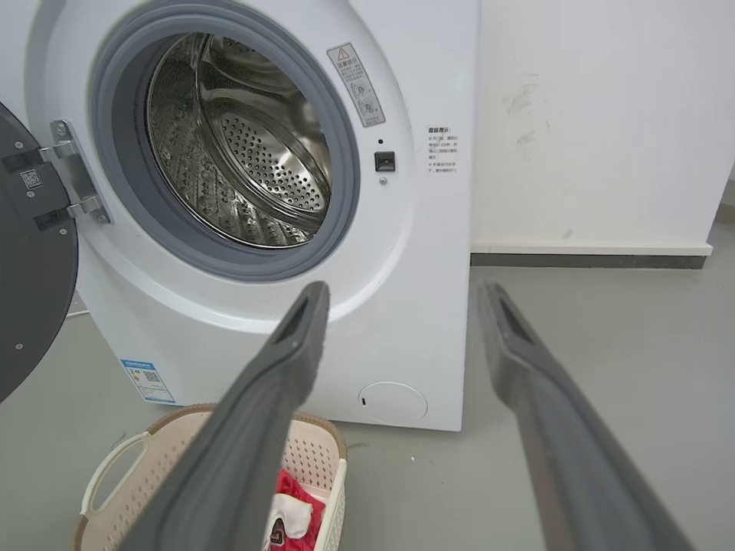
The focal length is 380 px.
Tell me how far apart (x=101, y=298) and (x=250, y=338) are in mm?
251

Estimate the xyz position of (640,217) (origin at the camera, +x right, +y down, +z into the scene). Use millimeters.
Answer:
(716, -152, 936)

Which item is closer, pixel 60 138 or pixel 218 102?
pixel 60 138

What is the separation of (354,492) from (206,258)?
427 millimetres

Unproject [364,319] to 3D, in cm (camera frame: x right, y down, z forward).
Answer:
(-0.4, 6.2, 53.5)

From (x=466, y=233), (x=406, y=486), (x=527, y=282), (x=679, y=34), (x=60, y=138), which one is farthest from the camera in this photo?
(x=527, y=282)

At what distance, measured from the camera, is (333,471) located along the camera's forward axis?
538 mm

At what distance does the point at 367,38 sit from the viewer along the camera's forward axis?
1.177 ft

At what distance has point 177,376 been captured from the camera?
2.292 ft

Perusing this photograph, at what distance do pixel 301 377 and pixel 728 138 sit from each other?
1166 mm

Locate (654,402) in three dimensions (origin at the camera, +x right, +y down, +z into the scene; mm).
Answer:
(532, 238, 658)

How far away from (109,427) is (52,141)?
0.552 m

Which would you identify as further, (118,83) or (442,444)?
(442,444)

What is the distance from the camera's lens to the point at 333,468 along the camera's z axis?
0.539 metres

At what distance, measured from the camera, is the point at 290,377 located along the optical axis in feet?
0.282

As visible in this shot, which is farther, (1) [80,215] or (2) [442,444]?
(2) [442,444]

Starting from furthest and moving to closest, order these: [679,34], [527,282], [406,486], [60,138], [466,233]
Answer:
1. [527,282]
2. [679,34]
3. [406,486]
4. [60,138]
5. [466,233]

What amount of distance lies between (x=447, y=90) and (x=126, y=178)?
0.429 m

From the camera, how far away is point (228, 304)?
59.4cm

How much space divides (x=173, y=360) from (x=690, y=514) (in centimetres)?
84.2

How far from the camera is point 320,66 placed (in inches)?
15.24

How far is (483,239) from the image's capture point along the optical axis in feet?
3.478

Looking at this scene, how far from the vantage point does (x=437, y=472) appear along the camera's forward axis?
2.012 feet
